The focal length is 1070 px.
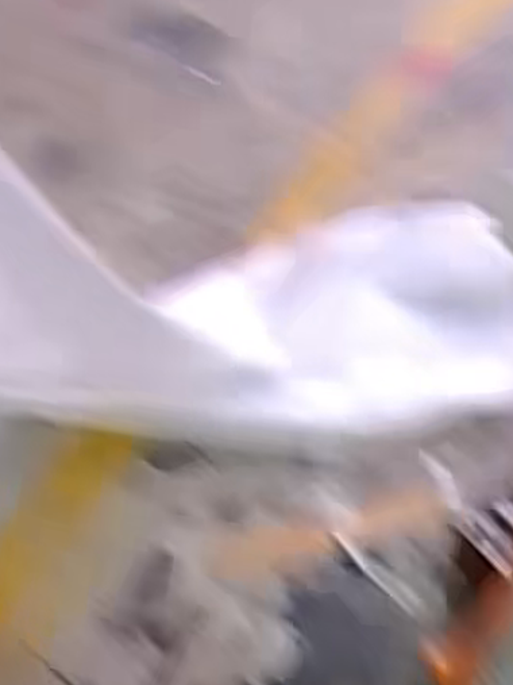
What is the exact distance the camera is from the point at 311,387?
5.845 ft

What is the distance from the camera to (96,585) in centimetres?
158.7

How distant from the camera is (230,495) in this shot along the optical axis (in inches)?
68.48

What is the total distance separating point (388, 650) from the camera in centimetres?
153.9

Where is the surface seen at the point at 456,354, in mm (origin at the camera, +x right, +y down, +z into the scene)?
(351, 23, 1924)

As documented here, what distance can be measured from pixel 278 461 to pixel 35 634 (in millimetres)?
491

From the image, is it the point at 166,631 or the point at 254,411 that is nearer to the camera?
the point at 166,631

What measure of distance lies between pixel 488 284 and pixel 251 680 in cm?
83.5

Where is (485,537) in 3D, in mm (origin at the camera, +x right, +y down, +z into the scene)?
(351, 301, 1680)

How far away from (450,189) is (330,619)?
1304mm

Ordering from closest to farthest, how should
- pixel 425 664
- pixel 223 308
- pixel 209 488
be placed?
1. pixel 425 664
2. pixel 209 488
3. pixel 223 308

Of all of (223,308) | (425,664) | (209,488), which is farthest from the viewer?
(223,308)

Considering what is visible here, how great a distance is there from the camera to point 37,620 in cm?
156.6

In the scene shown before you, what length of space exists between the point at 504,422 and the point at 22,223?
842mm

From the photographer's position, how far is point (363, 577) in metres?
1.643

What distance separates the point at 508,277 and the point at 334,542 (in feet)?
1.972

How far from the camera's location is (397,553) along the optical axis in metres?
1.755

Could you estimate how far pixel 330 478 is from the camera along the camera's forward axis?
1788 mm

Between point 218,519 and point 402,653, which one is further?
point 218,519

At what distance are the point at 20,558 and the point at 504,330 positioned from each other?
92.7 centimetres

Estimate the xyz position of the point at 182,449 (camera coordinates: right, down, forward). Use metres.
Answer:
(-0.125, 0.181, 1.800)

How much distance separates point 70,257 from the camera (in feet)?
4.605

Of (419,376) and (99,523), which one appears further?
(419,376)
